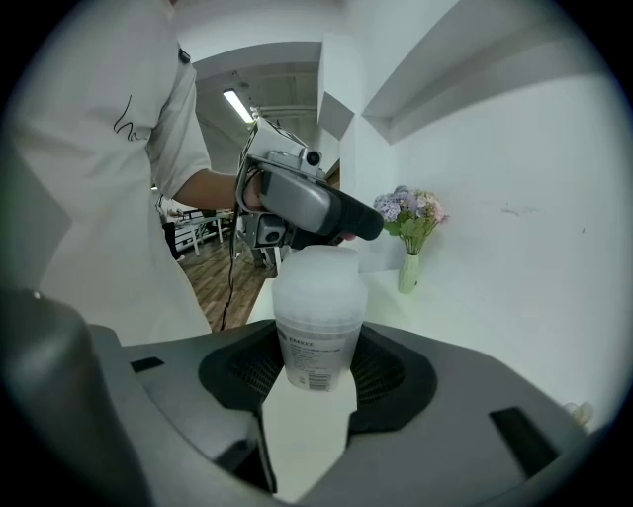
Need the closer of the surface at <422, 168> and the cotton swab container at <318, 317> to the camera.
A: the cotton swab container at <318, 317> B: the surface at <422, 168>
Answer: A
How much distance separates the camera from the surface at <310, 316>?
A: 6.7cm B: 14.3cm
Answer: A
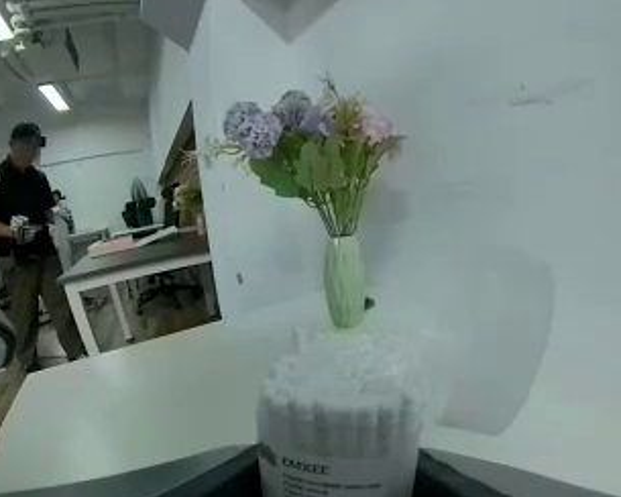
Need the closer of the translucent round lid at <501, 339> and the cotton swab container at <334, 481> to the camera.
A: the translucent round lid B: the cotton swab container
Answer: B
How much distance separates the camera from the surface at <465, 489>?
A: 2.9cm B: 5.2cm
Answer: B
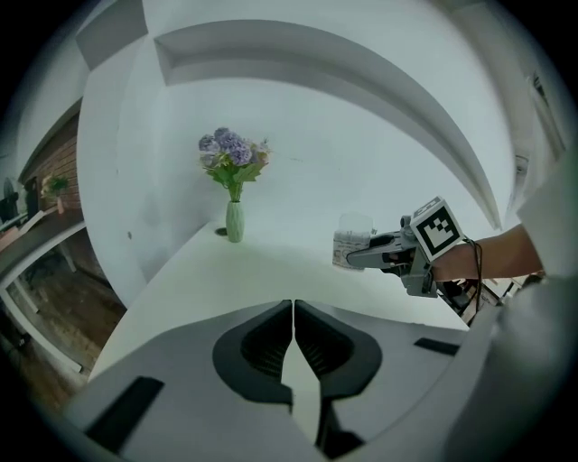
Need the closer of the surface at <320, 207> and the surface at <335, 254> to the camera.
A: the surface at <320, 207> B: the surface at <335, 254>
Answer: B
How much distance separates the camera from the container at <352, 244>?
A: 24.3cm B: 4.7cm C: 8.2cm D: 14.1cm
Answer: A
